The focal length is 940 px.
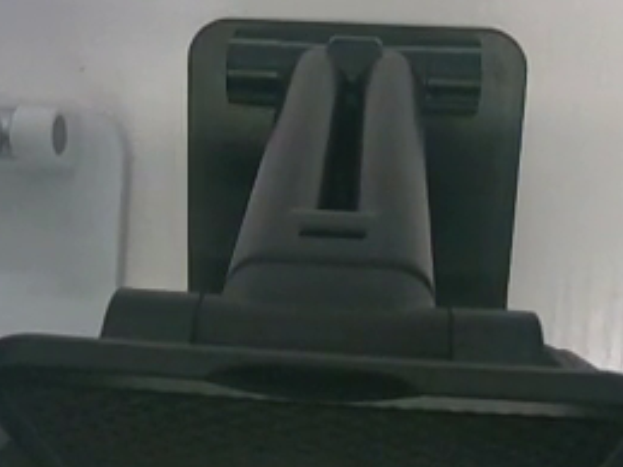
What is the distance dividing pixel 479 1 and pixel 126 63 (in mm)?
88

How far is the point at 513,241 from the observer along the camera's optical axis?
0.735 feet

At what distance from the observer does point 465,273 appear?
0.214 m

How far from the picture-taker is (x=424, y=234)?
11.5 cm

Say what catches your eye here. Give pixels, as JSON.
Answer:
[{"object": "black grainy-padded stand", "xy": [349, 176]}]

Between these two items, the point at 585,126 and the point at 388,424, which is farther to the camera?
the point at 585,126

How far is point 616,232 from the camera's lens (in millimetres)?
221

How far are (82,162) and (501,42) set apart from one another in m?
0.106

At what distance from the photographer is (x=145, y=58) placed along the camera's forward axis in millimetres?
236

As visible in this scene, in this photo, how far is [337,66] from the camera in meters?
0.167

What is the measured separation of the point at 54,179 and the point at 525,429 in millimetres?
173

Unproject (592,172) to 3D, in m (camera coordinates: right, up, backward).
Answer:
(0.067, 0.014, -0.222)

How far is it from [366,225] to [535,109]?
12.4 centimetres

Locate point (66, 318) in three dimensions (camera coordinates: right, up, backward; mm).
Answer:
(-61, -21, -234)

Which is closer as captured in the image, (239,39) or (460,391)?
(460,391)

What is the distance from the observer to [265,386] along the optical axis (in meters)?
0.085

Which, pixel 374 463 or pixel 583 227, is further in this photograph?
pixel 583 227

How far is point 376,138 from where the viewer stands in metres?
0.137
